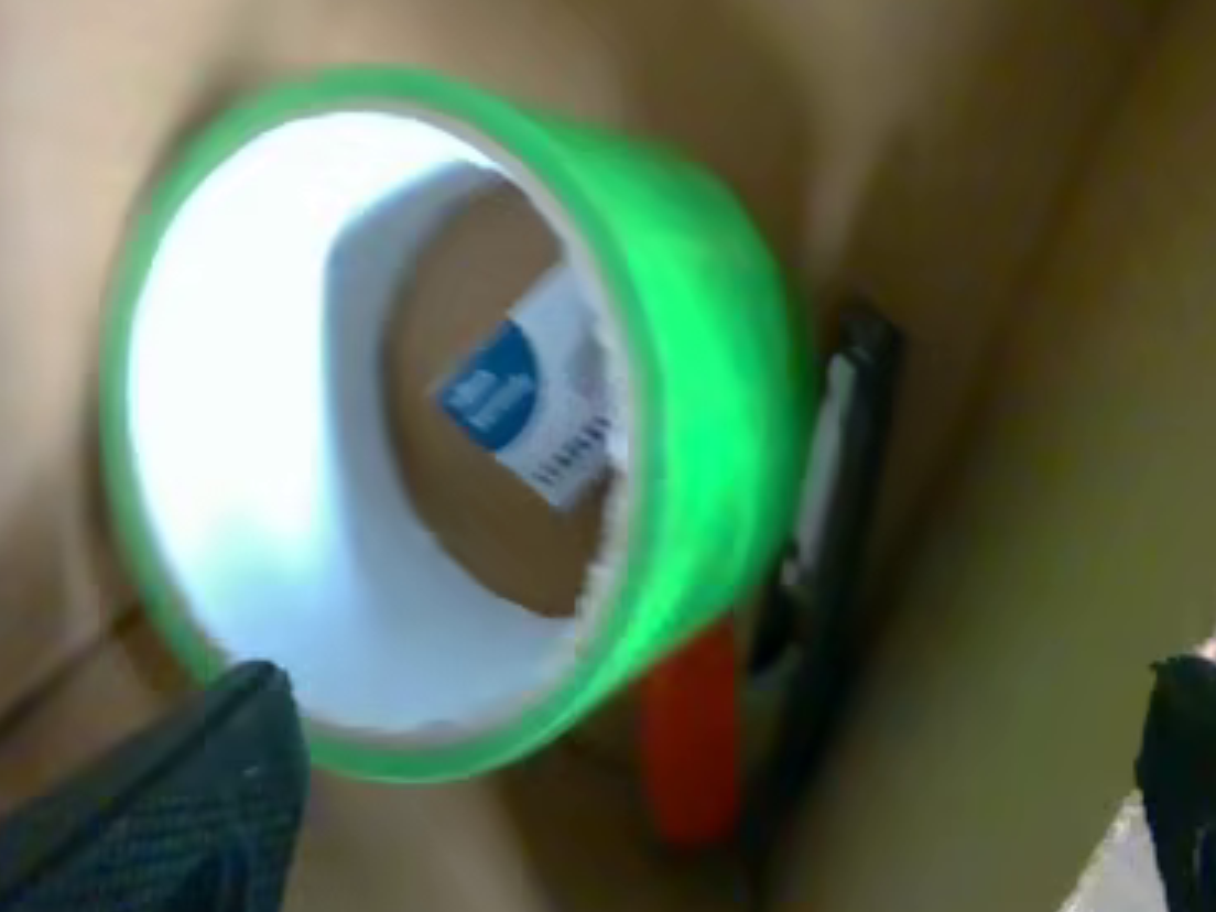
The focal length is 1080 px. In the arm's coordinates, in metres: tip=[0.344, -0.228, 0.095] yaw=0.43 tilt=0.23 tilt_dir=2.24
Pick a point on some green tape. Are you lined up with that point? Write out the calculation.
Green tape: pixel (246, 550)
Where the gripper would land: (749, 519)
Offset right in the image ≈ -0.075 m
Offset up in the image ≈ -0.013 m
Image right, in the arm's axes = (cos(yaw), sin(yaw)) = (cos(0.43), sin(0.43)) = (0.909, 0.417)
Image up, in the arm's axes = (-sin(yaw), cos(yaw)) = (-0.417, 0.909)
Move = offset right * image right + offset up * image up = -0.075 * (0.909, 0.417) + (-0.013) * (-0.417, 0.909) = (-0.063, -0.043) m
New position = tip + move = (0.344, -0.228) + (-0.063, -0.043) = (0.281, -0.271) m
Distance to move = sqrt((-0.063)^2 + (-0.043)^2) = 0.076 m
Lined up (within 0.02 m)? 0.076 >= 0.02, so no
